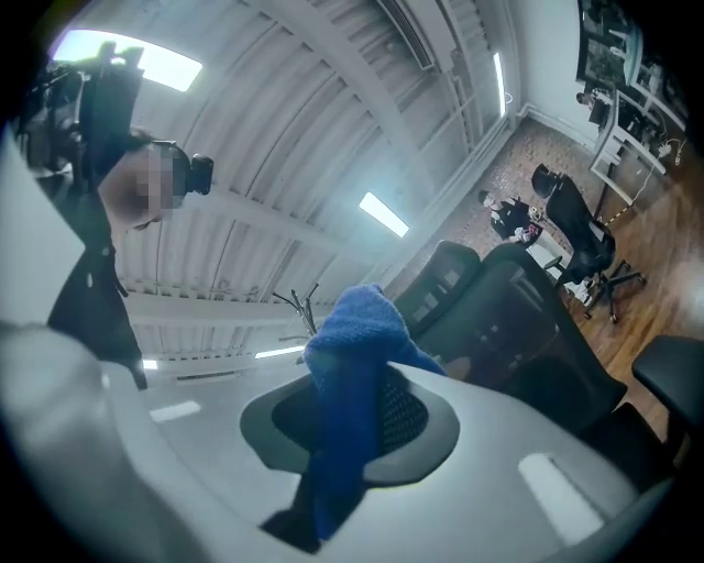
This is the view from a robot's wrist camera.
Does point <228, 361> appear deeper in the image than point <479, 306>? True or false?
Answer: True
Does point <366, 151> appear deeper in the image than point <259, 151>? True or false?
Answer: True
Does point <231, 162> appear deeper in the image than point <450, 326>? True or false?
Answer: True
i need the depth for point <415, 265>
Give it in cm. Roughly is fine.
Answer: 293 cm
